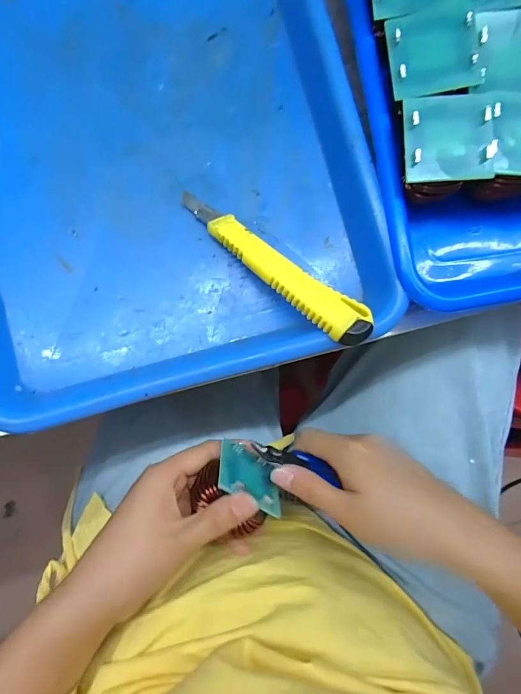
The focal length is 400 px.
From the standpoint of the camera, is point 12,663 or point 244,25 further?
point 244,25

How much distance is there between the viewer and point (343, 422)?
15.16 inches

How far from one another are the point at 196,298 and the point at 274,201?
8.0 centimetres

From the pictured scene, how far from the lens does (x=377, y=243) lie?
236 mm

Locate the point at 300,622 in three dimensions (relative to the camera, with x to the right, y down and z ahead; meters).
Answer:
(0.023, 0.162, 0.235)

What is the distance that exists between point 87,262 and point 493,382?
1.034ft

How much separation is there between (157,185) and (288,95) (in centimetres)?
10.5

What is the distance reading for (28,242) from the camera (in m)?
0.235

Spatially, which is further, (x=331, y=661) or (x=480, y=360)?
(x=480, y=360)

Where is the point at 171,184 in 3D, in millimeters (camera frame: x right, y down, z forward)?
(-56, -101, 249)

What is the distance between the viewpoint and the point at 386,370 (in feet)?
1.138

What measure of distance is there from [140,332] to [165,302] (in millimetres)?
23

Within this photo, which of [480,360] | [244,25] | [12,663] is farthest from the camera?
[480,360]

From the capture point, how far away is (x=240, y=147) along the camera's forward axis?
10.15 inches

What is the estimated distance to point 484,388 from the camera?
31.7 centimetres

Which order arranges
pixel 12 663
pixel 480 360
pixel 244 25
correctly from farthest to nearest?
pixel 480 360, pixel 244 25, pixel 12 663

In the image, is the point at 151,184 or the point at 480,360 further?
the point at 480,360

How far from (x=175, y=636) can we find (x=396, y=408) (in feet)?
0.741

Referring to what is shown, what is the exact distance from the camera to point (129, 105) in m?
0.254

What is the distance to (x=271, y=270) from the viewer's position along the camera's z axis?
226 mm

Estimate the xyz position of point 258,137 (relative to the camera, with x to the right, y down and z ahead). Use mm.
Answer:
(-1, -136, 259)

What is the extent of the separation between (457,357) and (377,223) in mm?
141

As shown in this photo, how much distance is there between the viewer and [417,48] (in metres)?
0.219
